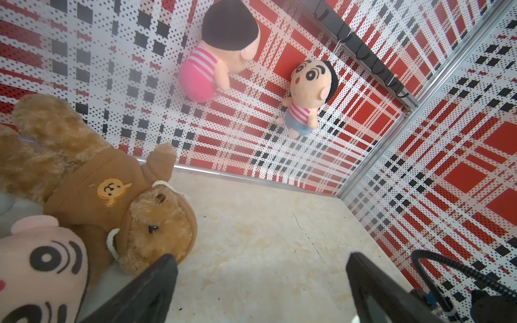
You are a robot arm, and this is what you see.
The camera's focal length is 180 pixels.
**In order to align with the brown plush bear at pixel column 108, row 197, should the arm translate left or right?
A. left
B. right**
A

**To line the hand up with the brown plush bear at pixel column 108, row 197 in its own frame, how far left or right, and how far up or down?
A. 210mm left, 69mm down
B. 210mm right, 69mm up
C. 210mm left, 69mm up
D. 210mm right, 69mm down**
A

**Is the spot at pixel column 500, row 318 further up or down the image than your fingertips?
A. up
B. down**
B

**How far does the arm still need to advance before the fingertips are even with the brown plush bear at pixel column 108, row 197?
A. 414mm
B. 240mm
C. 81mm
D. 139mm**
D

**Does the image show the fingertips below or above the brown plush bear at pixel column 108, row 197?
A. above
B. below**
B

